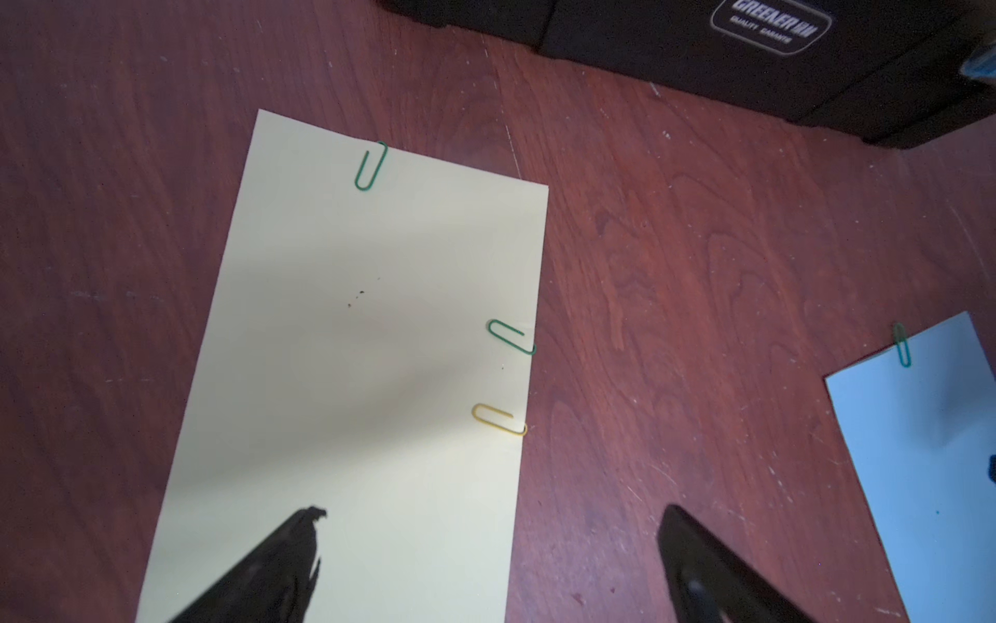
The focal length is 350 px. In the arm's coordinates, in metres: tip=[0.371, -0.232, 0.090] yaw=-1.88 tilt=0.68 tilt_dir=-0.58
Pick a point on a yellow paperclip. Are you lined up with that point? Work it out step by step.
Yellow paperclip: at (498, 420)
Going straight down, the gripper lands at: (458, 463)
Error right in the image ≈ 0.019 m
Error up in the image ≈ 0.019 m
Image right, in the arm's axes = (cos(yaw), sin(yaw)) = (cos(-1.88), sin(-1.88)) = (-0.304, -0.953)
Image up, in the arm's axes = (-sin(yaw), cos(yaw)) = (0.953, -0.304)
Move = error right × image right + error up × image up = 0.019 × (-0.304, -0.953) + 0.019 × (0.953, -0.304) = (0.012, -0.024) m
Goal = tip + move = (0.371, -0.232) + (0.012, -0.024) = (0.383, -0.256) m
Length of the move = √(0.012² + (-0.024)²) = 0.027 m
Lined up (within 0.02 m)? 0.027 ≥ 0.02, so no
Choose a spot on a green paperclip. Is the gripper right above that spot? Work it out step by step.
Green paperclip: at (510, 336)
Going straight down, the gripper lands at: (458, 463)
Error right in the image ≈ 0.026 m
Error up in the image ≈ 0.058 m
Image right, in the arm's axes = (cos(yaw), sin(yaw)) = (cos(-1.88), sin(-1.88)) = (-0.304, -0.953)
Image up, in the arm's axes = (-sin(yaw), cos(yaw)) = (0.953, -0.304)
Move = error right × image right + error up × image up = 0.026 × (-0.304, -0.953) + 0.058 × (0.953, -0.304) = (0.047, -0.042) m
Goal = tip + move = (0.371, -0.232) + (0.047, -0.042) = (0.418, -0.274) m
Length of the move = √(0.047² + (-0.042)²) = 0.063 m
Lined up (within 0.02 m)? 0.063 ≥ 0.02, so no
